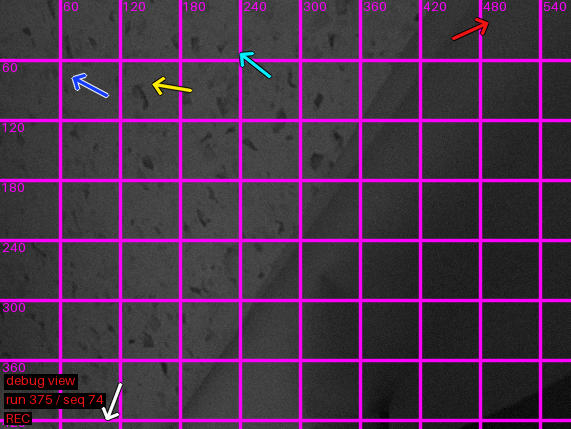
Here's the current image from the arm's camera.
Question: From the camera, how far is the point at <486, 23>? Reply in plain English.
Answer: Estimated at 7.3 cm.

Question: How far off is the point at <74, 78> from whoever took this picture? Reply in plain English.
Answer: That's 13.4 cm.

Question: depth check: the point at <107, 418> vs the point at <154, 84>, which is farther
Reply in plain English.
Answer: The point at <107, 418> is farther.

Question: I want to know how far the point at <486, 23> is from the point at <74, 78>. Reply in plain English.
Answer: About 8.4 cm, straight-line.

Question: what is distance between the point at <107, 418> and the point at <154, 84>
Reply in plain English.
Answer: Approximately 6.9 cm.

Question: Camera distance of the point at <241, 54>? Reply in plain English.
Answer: About 10.2 cm from the camera.

